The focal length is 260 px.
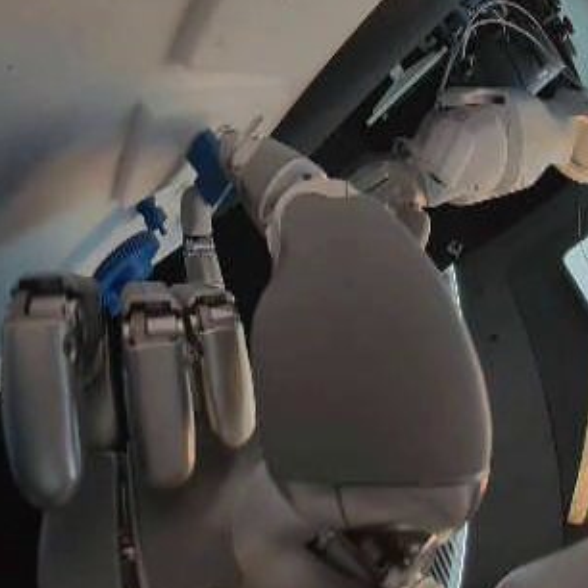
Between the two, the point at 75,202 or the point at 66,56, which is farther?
the point at 75,202

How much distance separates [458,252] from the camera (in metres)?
2.459

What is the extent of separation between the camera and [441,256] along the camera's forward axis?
260.2 centimetres

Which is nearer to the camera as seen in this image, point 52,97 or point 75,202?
point 52,97

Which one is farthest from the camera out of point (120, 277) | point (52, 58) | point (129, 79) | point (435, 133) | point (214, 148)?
point (435, 133)

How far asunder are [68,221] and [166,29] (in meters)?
0.078

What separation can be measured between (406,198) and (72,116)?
0.293 metres

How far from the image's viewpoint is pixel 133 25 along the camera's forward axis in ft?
0.146

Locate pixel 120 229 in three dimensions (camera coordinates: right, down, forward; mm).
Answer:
(-106, -30, 135)

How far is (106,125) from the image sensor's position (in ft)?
0.211

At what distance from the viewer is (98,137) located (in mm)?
65

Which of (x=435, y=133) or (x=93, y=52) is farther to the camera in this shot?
(x=435, y=133)

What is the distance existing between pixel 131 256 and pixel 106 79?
0.124 meters

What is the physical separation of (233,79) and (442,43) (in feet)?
4.862

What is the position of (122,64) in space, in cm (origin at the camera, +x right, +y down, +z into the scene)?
(-4.8, -5.2, 5.1)

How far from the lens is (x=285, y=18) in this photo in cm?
8.3

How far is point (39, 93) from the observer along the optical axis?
0.116 ft

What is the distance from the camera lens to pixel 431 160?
229 millimetres

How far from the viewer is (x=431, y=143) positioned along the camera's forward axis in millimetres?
228

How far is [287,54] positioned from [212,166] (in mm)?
64

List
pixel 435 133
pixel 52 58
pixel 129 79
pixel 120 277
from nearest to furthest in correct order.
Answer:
pixel 52 58 < pixel 129 79 < pixel 120 277 < pixel 435 133

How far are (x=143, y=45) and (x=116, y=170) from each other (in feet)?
0.165

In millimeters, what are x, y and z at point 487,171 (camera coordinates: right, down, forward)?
(197, -90, 212)
